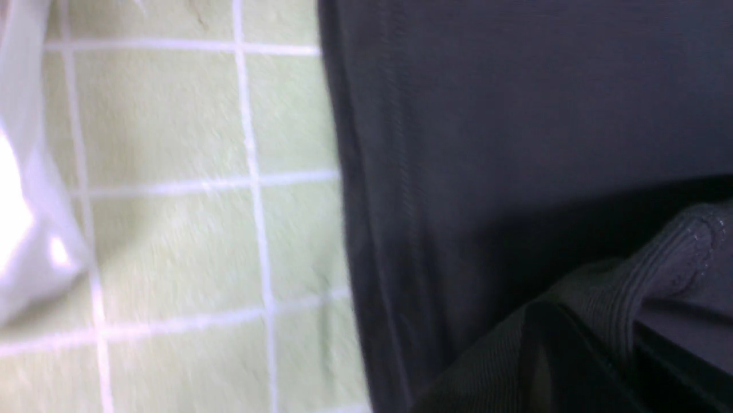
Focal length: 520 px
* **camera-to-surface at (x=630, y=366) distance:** 90 millimetres.
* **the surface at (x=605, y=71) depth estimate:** 189 millimetres.
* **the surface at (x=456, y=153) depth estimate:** 175 millimetres.
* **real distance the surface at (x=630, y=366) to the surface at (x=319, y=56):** 119 millimetres.
